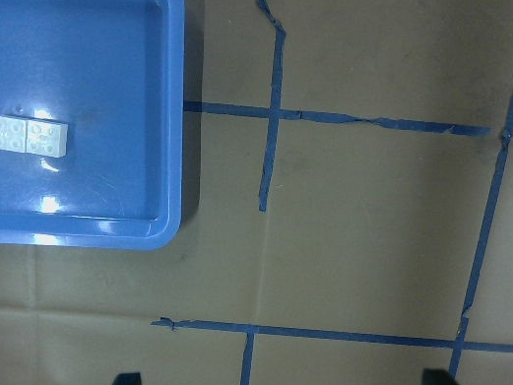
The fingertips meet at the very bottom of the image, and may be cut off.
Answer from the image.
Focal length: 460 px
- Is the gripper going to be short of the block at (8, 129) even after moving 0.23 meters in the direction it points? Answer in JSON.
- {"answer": true}
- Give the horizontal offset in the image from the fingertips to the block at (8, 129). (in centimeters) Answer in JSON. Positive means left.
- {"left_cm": 24.3}
